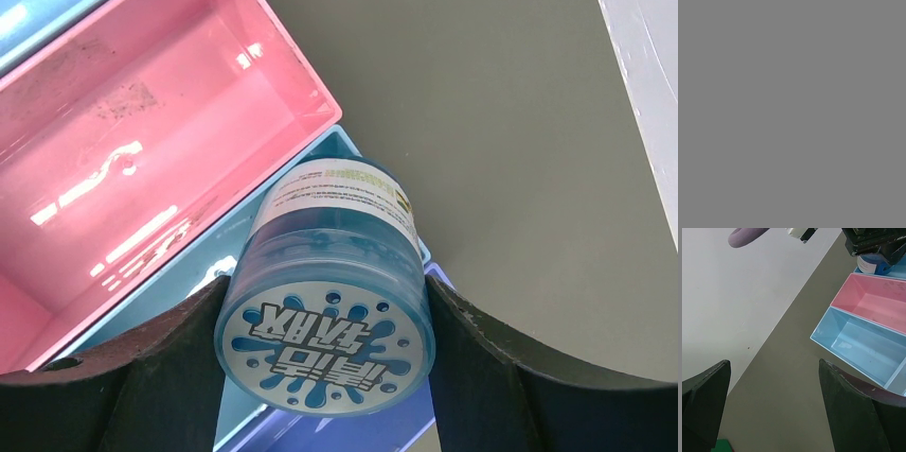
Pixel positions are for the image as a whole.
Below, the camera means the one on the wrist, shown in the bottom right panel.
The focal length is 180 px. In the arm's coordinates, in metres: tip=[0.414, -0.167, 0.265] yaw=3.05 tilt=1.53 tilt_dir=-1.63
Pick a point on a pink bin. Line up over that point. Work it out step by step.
Pink bin: pixel (882, 303)
Spot straight below the gripper: (885, 417)
Error right in the image ≈ 0.068 m
Error up in the image ≈ 0.198 m
Image right, in the arm's axes = (cos(yaw), sin(yaw)) = (cos(3.05), sin(3.05)) = (-0.996, 0.091)
Image up, in the arm's axes = (-sin(yaw), cos(yaw)) = (-0.091, -0.996)
Move = error right × image right + error up × image up = 0.068 × (-0.996, 0.091) + 0.198 × (-0.091, -0.996) = (-0.086, -0.191) m
Goal = tip + move = (0.414, -0.167) + (-0.086, -0.191) = (0.328, -0.358) m
Distance to move = √((-0.086)² + (-0.191)²) = 0.209 m
Lined up before the move (within 0.02 m)? 0.209 ≥ 0.02, so no
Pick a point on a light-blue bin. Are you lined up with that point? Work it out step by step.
Light-blue bin: pixel (863, 345)
Spot straight below the gripper: (885, 417)
Error right in the image ≈ 0.008 m (measured in the arm's xy plane; from this camera angle, the point appears left of the landing spot)
Error up in the image ≈ 0.129 m
Image right, in the arm's axes = (cos(yaw), sin(yaw)) = (cos(3.05), sin(3.05)) = (-0.996, 0.091)
Image up, in the arm's axes = (-sin(yaw), cos(yaw)) = (-0.091, -0.996)
Move = error right × image right + error up × image up = 0.008 × (-0.996, 0.091) + 0.129 × (-0.091, -0.996) = (-0.020, -0.128) m
Goal = tip + move = (0.414, -0.167) + (-0.020, -0.128) = (0.394, -0.295) m
Distance to move = √((-0.020)² + (-0.128)²) = 0.130 m
Lined up (within 0.02 m)? 0.130 ≥ 0.02, so no
